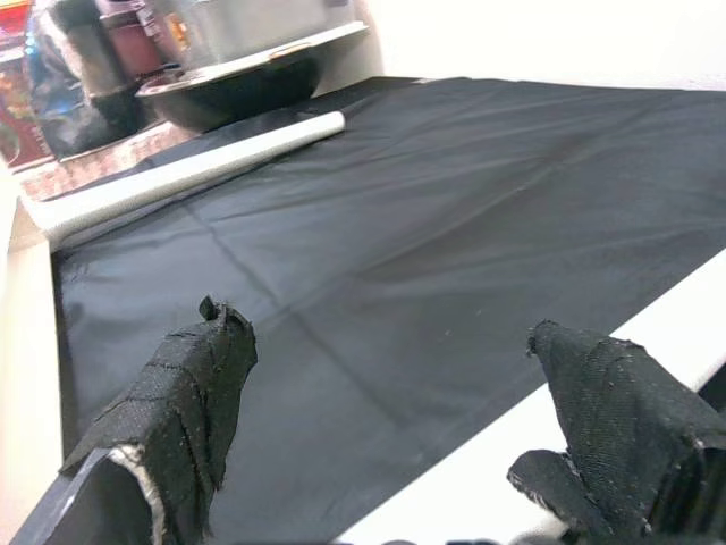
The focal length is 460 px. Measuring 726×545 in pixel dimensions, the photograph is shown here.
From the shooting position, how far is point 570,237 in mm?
287

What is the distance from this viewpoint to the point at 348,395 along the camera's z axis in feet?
0.707

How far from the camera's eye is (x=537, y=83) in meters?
0.588

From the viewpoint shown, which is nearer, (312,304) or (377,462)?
(377,462)

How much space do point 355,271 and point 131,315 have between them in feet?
0.528

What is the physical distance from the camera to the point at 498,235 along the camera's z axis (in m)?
0.310

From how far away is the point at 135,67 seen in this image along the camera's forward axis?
969 mm

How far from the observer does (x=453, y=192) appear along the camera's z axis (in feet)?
1.255

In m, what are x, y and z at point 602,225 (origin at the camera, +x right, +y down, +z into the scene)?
(0.149, -0.029, 0.292)

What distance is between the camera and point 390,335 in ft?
0.802

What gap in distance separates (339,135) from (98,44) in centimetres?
66.1

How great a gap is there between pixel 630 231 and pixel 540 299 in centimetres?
8.5

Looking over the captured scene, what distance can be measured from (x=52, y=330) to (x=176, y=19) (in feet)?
2.155

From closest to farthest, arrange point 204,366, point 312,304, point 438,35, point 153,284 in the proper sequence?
1. point 204,366
2. point 312,304
3. point 153,284
4. point 438,35

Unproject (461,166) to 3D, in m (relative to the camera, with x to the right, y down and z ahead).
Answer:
(0.086, -0.096, 0.425)

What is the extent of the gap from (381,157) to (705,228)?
30.9 centimetres

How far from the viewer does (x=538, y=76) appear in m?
0.587

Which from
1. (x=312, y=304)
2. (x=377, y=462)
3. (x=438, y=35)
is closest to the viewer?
(x=377, y=462)

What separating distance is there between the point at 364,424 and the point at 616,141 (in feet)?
1.120

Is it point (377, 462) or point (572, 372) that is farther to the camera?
point (377, 462)

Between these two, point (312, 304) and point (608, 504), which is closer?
point (608, 504)

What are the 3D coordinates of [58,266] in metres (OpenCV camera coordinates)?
(-0.289, -0.005, 0.432)

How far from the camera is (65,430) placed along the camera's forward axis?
0.719ft
